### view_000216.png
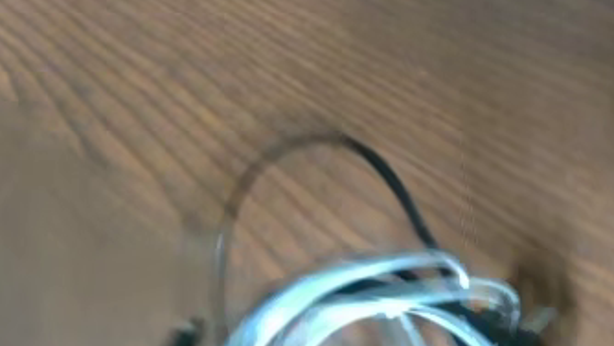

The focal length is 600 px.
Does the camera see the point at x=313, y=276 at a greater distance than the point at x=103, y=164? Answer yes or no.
no
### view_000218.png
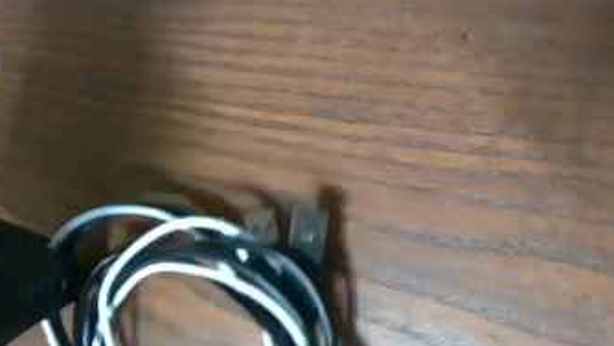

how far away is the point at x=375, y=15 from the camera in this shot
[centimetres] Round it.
22
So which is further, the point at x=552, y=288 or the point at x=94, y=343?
point at x=94, y=343
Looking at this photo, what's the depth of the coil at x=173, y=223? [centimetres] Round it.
23
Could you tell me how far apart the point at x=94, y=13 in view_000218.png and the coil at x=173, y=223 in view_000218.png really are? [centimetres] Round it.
10
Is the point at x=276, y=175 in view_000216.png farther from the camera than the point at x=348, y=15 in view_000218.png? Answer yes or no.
yes
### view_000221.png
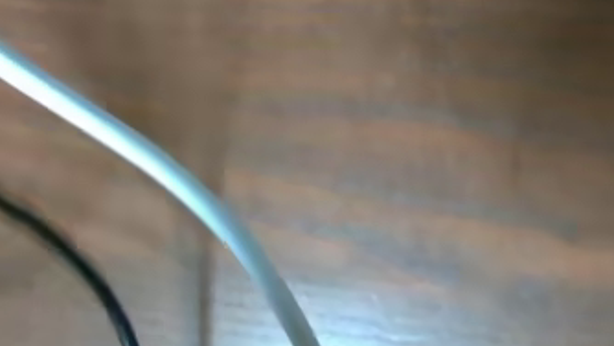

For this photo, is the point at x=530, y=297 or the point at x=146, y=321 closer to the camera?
point at x=530, y=297
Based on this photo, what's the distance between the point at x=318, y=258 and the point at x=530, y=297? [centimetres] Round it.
6
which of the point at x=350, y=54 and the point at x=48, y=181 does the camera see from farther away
point at x=48, y=181
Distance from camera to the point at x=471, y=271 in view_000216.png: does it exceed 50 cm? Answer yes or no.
no
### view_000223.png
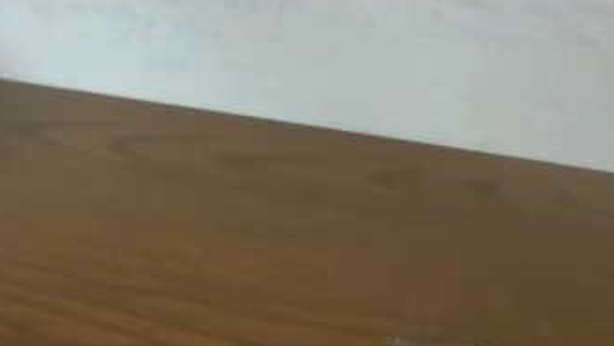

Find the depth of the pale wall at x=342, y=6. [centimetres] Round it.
57
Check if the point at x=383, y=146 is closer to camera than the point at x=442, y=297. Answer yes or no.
no
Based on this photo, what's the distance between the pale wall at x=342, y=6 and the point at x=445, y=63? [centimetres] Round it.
11
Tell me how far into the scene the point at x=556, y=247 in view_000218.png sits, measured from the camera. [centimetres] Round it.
19
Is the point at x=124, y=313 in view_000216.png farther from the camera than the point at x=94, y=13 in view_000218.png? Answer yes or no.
yes
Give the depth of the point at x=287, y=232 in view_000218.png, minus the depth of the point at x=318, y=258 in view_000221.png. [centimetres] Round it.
4
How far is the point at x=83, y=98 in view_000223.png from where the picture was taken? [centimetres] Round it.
64
